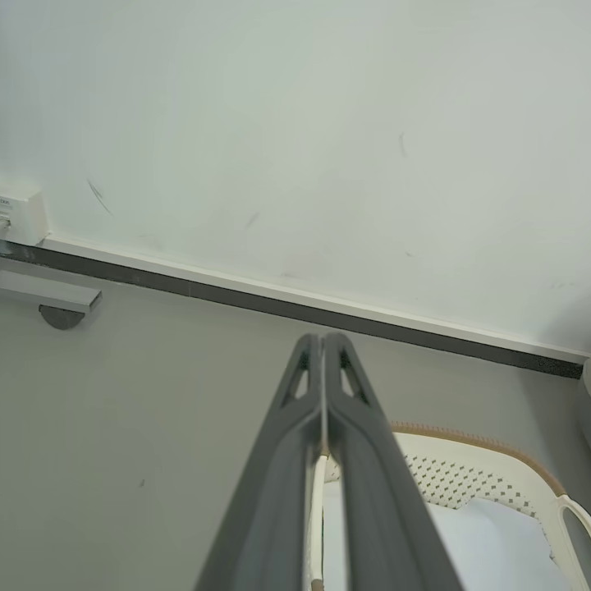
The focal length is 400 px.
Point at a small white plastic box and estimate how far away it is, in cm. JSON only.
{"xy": [13, 211], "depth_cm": 66.1}
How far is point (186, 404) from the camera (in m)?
0.616
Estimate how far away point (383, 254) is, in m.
0.714
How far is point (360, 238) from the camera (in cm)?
69.8
